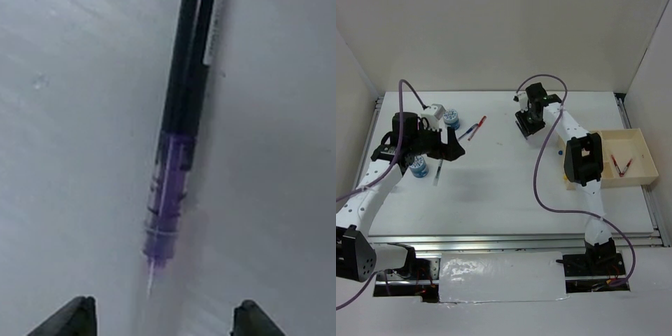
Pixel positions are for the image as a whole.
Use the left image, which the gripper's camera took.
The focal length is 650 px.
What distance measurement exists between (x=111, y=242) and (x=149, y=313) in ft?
0.080

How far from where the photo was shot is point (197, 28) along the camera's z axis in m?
0.157

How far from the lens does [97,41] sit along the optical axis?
162 millimetres

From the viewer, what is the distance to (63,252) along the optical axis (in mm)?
180

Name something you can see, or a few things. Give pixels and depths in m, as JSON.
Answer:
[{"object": "purple pen", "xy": [188, 88], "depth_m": 0.161}]

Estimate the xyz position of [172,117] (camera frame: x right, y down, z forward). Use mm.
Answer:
(1, -12, 163)

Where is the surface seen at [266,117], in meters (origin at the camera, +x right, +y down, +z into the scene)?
(0.025, -0.012, 0.165)

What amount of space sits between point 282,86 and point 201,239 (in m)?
0.046

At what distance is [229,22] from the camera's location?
0.159m

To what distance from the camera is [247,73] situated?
0.532 ft

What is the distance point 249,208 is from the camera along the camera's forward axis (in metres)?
0.173

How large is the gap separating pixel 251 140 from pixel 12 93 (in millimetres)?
62

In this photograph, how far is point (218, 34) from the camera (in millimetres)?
160

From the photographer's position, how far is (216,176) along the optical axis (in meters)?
0.171

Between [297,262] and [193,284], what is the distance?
0.030 metres
